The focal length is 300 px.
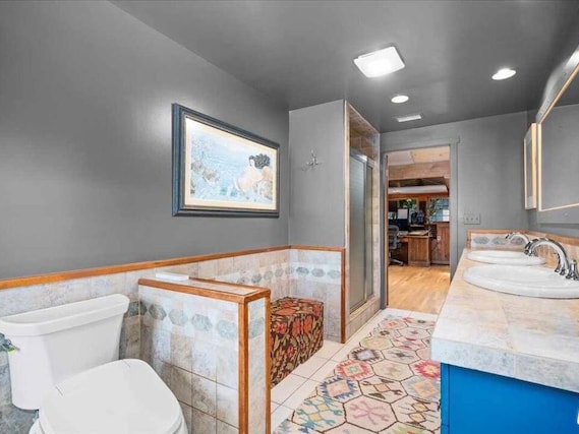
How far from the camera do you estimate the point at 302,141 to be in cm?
309

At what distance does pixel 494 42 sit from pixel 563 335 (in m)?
1.90

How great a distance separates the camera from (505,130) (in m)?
3.16

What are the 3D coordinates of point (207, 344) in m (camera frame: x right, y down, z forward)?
(-0.39, 0.60, 1.45)

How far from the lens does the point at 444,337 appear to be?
28.6 inches

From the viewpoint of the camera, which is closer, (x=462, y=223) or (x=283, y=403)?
(x=283, y=403)

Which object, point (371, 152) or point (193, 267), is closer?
point (193, 267)

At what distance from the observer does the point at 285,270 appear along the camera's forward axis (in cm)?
299

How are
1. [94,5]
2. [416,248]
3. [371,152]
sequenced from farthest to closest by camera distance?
1. [416,248]
2. [371,152]
3. [94,5]

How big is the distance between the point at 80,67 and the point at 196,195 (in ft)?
2.99

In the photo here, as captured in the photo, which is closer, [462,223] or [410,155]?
[462,223]

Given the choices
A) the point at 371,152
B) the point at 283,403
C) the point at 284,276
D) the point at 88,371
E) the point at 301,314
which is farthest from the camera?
the point at 371,152

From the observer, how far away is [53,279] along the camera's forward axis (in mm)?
1416

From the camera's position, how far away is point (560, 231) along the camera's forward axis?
1.92 metres

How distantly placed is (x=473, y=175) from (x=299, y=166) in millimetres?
1994

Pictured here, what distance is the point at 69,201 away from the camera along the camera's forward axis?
58.7 inches

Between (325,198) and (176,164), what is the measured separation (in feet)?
4.79

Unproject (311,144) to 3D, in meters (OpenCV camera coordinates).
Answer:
(0.23, -0.73, 3.03)

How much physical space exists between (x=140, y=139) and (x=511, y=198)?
3.52m

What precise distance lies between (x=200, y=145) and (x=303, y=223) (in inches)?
52.3

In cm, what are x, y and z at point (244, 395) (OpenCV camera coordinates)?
(-20, 80, 135)

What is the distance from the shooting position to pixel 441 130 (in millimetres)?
3524

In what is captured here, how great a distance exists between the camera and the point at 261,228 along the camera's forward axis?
2.72 metres
